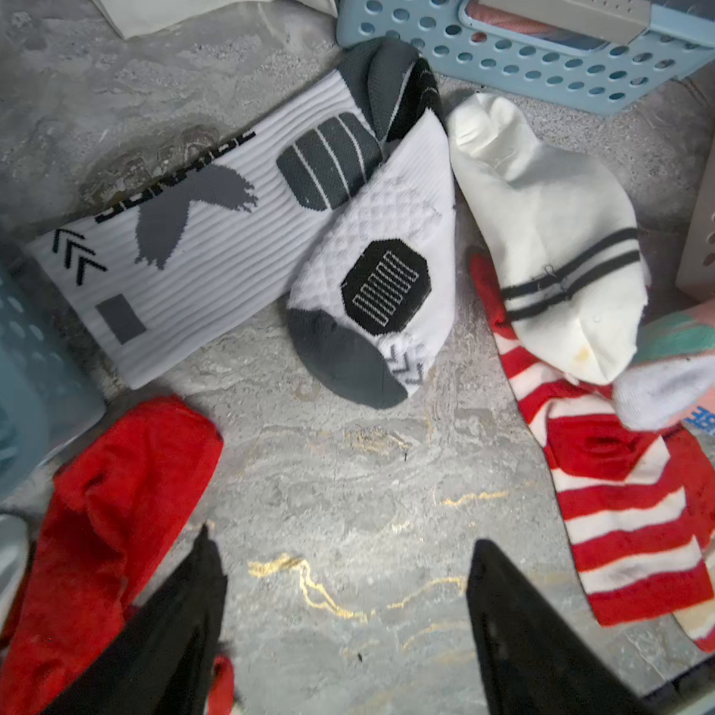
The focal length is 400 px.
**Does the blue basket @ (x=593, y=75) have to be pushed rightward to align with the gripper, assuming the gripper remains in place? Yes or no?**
No.

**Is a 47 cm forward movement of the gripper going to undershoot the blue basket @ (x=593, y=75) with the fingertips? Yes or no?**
No.

